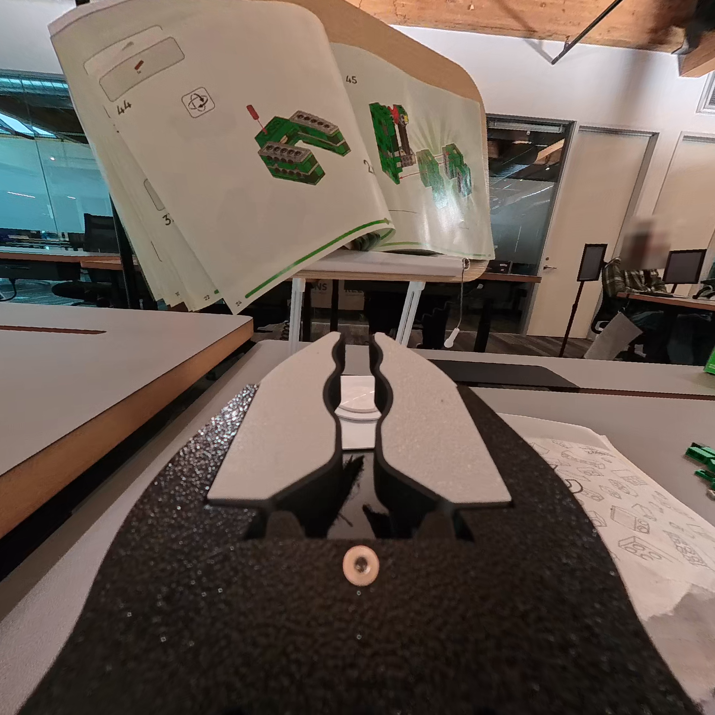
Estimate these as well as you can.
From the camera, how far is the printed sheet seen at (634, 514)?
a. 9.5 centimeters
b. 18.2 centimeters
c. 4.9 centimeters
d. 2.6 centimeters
b.
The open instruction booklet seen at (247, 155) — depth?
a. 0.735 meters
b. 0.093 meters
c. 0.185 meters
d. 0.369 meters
c.
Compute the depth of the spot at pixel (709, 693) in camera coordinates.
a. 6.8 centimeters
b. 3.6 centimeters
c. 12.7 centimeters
c.
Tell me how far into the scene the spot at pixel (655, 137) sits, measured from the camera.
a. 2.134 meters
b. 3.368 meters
b.
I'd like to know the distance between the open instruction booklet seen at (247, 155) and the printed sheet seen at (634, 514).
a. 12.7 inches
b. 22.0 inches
a.
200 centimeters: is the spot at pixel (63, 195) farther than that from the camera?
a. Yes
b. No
a.
